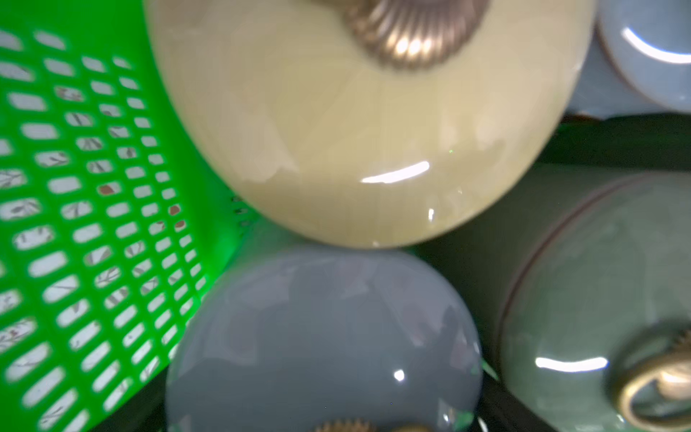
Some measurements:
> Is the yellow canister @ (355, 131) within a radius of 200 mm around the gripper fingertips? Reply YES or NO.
YES
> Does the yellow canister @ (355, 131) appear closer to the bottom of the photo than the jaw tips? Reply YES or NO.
NO
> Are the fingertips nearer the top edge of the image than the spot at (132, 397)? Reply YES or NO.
YES
